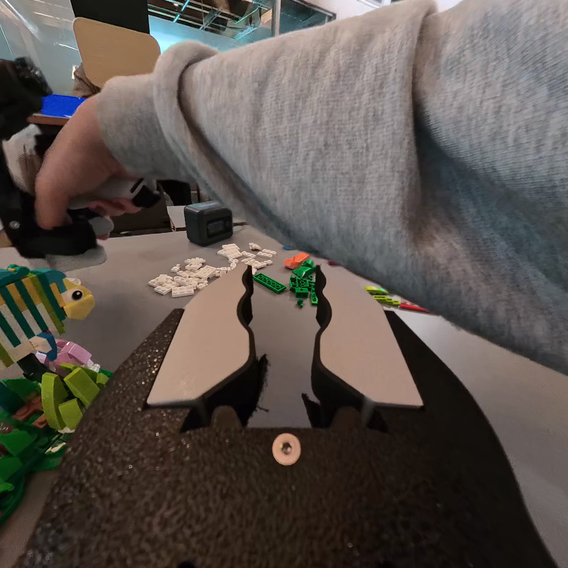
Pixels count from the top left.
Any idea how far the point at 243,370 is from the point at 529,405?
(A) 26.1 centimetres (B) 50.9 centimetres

(A) 26.1 centimetres

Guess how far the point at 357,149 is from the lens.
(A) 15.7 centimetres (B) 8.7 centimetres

(B) 8.7 centimetres

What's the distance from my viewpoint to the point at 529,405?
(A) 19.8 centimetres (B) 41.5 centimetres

(A) 19.8 centimetres

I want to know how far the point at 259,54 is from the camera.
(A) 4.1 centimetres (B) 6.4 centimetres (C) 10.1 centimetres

(C) 10.1 centimetres

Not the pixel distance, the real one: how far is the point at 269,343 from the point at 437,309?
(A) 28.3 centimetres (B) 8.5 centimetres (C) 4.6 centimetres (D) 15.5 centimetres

(D) 15.5 centimetres

